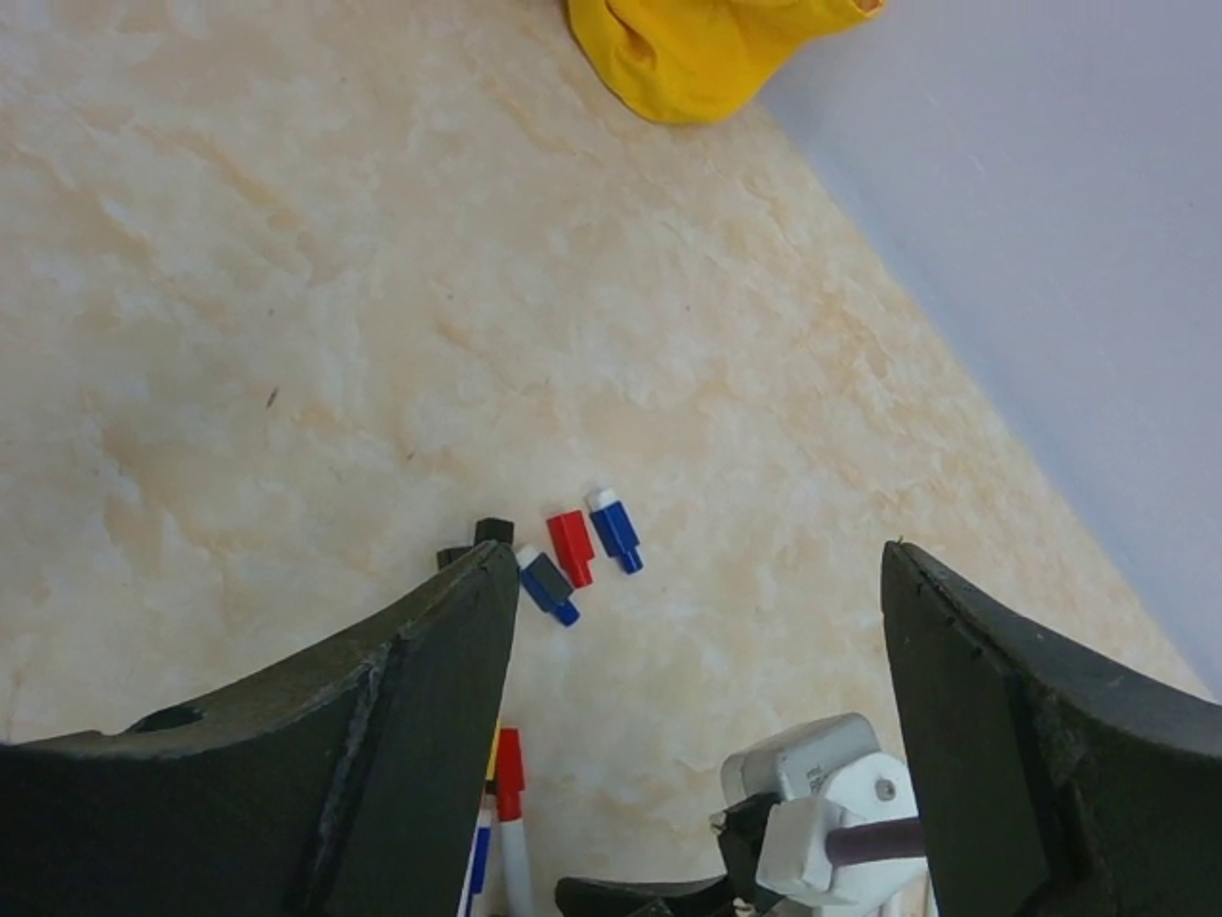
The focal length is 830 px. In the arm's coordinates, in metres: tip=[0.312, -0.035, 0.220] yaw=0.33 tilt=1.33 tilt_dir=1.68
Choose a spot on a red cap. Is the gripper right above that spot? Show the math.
Red cap: pixel (512, 765)
Spot straight below the gripper: (319, 675)
Error right in the image ≈ 0.073 m
Error up in the image ≈ -0.028 m
Image right, in the arm's axes = (cos(yaw), sin(yaw)) = (cos(0.33), sin(0.33)) = (0.946, 0.324)
Image up, in the arm's axes = (-sin(yaw), cos(yaw)) = (-0.324, 0.946)
Move = error right × image right + error up × image up = 0.073 × (0.946, 0.324) + (-0.028) × (-0.324, 0.946) = (0.078, -0.003) m
Goal = tip + move = (0.312, -0.035) + (0.078, -0.003) = (0.390, -0.038) m
Length of the move = √(0.078² + (-0.003)²) = 0.078 m
Lined up (within 0.02 m)? 0.078 ≥ 0.02, so no
